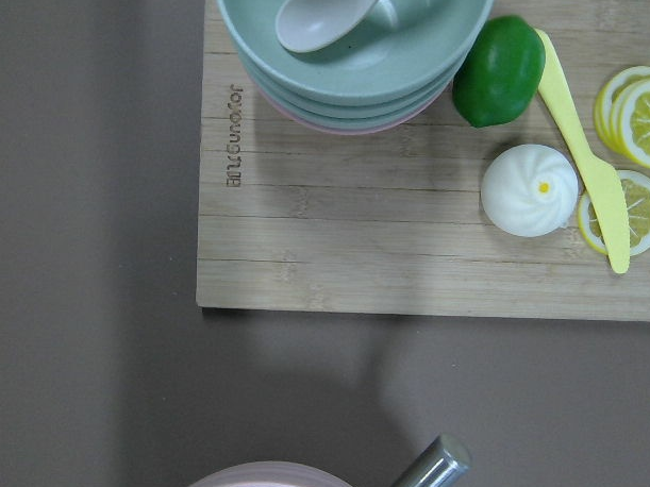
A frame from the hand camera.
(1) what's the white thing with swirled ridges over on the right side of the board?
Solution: it looks like a toy steamed bun with a small yellow dot on top.
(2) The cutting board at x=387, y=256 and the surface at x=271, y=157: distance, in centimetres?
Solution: 10.5 cm
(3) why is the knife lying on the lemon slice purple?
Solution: the knife isn't purple, it's yellow.
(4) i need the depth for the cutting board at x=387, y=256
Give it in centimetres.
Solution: 33.8 cm
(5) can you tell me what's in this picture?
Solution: a wooden board on a dark gray surface holds stacked bowls with a spoon, a green pepper, a white swirled bun, a yellow knife and some lemon slices, with part of a pink item and a metallic cylinder at the bottom edge.
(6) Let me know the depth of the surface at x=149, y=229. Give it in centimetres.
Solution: 35.4 cm
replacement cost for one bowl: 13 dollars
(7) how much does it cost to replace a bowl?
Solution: replacing one bowl costs 13 dollars.
